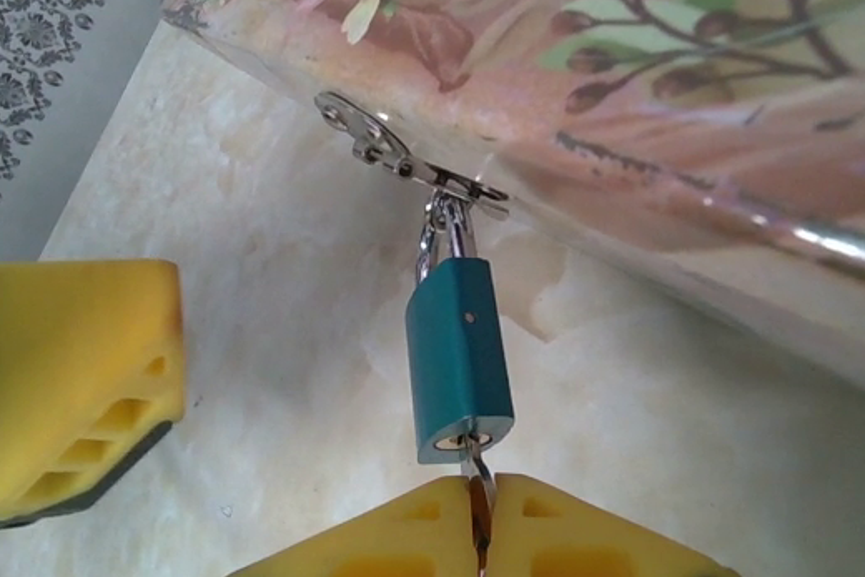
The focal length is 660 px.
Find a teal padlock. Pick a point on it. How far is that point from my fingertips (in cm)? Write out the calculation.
Where the fingertips would meet: at (473, 511), depth ≈ 9.3 cm
Teal padlock: at (459, 381), depth ≈ 8.6 cm
Ahead = object depth − fingertip depth = 8.6 − 9.3 = -0.7 cm
Right of the fingertips ≈ -0.2 cm
Down from the fingertips ≈ -2.0 cm
Straight-line distance = √(ahead² + right² + down²) = √((-0.7)² + (-0.2)² + (-2.0)²) = 2.1 cm
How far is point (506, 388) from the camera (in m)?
0.087
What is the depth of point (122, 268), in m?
0.133
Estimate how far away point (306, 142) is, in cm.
28.1
